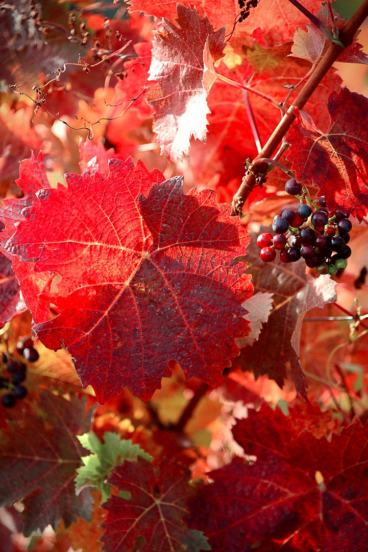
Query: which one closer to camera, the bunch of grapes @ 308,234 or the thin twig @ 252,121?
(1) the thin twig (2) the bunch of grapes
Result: 2
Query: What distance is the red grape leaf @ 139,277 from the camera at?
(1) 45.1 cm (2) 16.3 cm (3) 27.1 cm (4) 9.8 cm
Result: 1
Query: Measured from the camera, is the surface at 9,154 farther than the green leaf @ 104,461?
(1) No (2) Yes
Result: 2
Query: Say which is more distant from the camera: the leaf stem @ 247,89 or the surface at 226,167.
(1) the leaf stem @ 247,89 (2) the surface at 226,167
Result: 2
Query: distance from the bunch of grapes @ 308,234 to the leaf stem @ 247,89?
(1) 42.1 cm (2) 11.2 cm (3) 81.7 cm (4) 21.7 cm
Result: 2
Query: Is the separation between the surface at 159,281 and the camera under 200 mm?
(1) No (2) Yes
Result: 1
